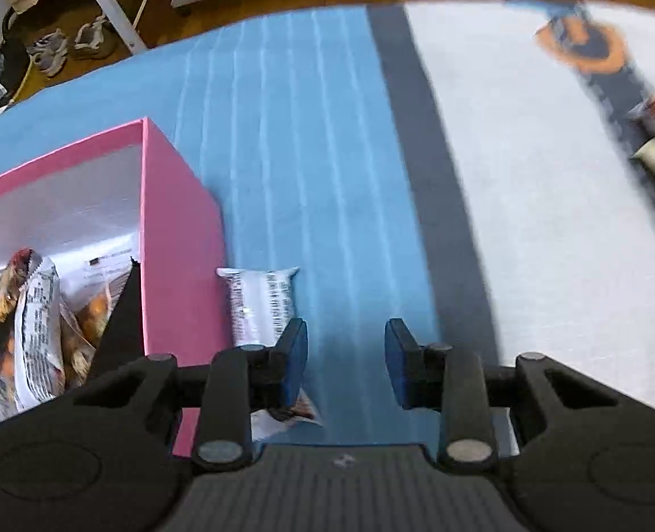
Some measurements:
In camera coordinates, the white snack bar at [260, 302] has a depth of 23.3 centimetres.
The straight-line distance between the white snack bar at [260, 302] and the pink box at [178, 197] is 7.2 centimetres.
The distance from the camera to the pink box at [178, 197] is 20.5 centimetres.
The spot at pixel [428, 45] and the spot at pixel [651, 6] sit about 110.0 centimetres from each other.
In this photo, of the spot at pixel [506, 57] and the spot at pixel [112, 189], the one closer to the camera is the spot at pixel [112, 189].
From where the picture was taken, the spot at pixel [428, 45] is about 29.0 centimetres away.
